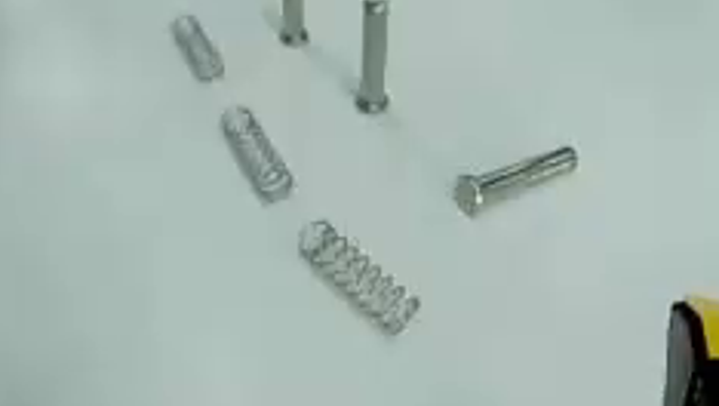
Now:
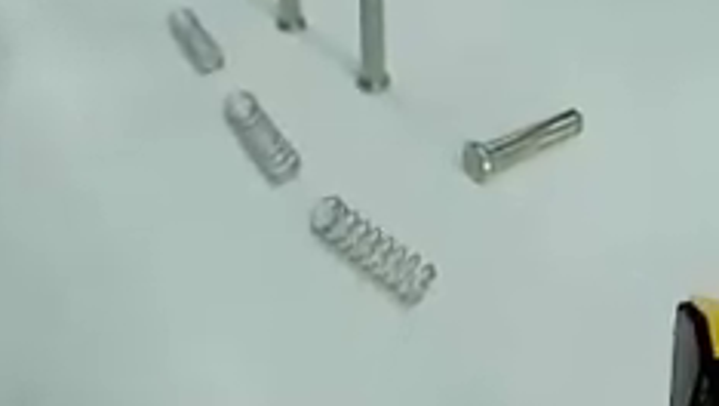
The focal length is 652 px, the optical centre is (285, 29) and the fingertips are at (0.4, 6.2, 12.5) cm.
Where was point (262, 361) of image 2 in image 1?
[245, 382]
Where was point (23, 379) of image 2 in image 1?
[9, 382]
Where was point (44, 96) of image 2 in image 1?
[45, 95]
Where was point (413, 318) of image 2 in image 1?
[396, 347]
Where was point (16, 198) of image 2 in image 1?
[10, 198]
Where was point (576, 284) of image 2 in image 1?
[562, 320]
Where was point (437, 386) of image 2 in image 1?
out of view
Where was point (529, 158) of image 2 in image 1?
[520, 194]
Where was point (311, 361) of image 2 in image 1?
[294, 385]
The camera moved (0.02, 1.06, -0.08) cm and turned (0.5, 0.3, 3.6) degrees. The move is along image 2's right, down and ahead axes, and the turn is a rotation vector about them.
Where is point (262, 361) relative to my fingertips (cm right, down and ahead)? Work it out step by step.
Match in image 1: (245, 382)
Lens distortion: too large to triangulate
Depth by eye: about 19.3 cm
Right of the camera: about -0.8 cm
Down from the camera: about 10.8 cm
Offset = (right, down, depth) - fingertips = (-0.8, 10.8, 19.3) - (0.4, 6.2, 12.5) = (-1.2, 4.6, 6.8) cm
Is that point where the fingertips would close? no
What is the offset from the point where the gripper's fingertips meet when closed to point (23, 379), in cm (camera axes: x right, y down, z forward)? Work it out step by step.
Match in image 1: (9, 382)
Lens distortion: too large to triangulate
Depth by eye: about 18.7 cm
Right of the camera: about -9.0 cm
Down from the camera: about 12.0 cm
Offset = (right, down, depth) - fingertips = (-9.0, 12.0, 18.7) - (0.4, 6.2, 12.5) = (-9.4, 5.8, 6.2) cm
Is that point where the fingertips would close? no
